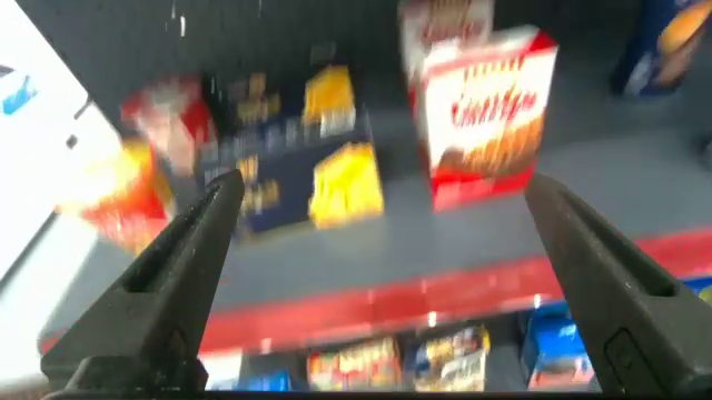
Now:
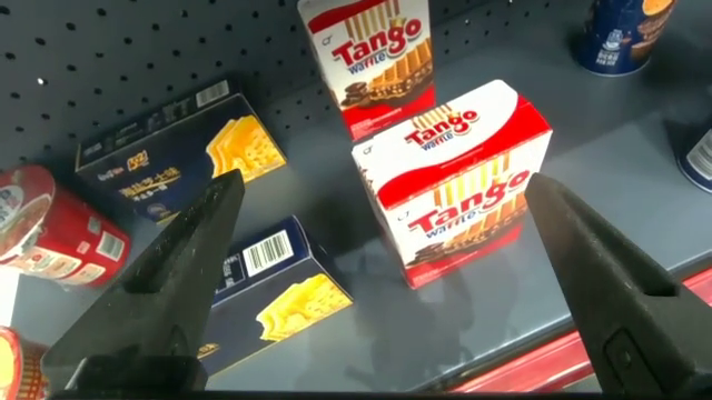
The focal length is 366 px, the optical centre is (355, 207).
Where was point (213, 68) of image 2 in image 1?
[327, 36]
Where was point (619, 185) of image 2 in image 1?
[629, 168]
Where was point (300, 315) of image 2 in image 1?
[344, 195]
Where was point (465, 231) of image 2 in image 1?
[482, 147]
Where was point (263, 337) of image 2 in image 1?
[311, 204]
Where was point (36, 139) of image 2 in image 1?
[198, 57]
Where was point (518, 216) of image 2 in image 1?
[529, 154]
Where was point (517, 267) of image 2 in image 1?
[526, 207]
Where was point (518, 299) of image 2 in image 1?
[522, 227]
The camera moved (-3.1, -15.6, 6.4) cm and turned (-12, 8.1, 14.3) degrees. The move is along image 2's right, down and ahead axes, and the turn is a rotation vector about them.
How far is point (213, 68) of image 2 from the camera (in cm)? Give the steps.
Same point in image 1: (327, 36)
Lens distortion: small
Without the rotation = (327, 36) rotated by (12, -8.1, -14.3) degrees = (207, -54)
Parallax in y = -54 - 68 = -122 px
Pixels from centre = -54 - 207 = -261 px
Depth = (focal length × move down - pixels from centre × move ahead) / parallax = (366 × (-15.6) - (-261) × 6.4) / (-122) = (-5709.6 - (-1670.4)) / (-122) = -4039.2 / (-122) = 33.1 cm
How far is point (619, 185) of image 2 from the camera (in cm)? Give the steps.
Same point in image 1: (629, 168)
Lens distortion: small
Without the rotation = (629, 168) rotated by (12, -8.1, -14.3) degrees = (543, 35)
Parallax in y = 35 - 185 = -150 px
Pixels from centre = 35 - 207 = -172 px
Depth = (focal length × move down - pixels from centre × move ahead) / parallax = (366 × (-15.6) - (-172) × 6.4) / (-150) = (-5709.6 - (-1100.8)) / (-150) = -4608.8 / (-150) = 30.7 cm
